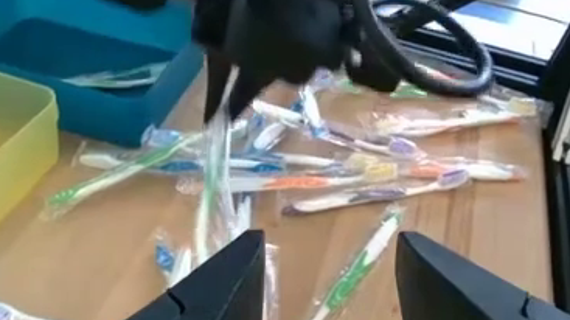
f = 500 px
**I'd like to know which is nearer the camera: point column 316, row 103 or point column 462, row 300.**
Point column 462, row 300

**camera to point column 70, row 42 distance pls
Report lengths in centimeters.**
58.8 centimeters

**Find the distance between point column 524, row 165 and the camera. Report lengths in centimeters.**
52.8 centimeters

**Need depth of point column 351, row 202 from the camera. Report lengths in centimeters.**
45.5 centimeters

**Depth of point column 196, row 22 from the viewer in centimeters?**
28.7 centimeters

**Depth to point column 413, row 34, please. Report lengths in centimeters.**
64.4 centimeters

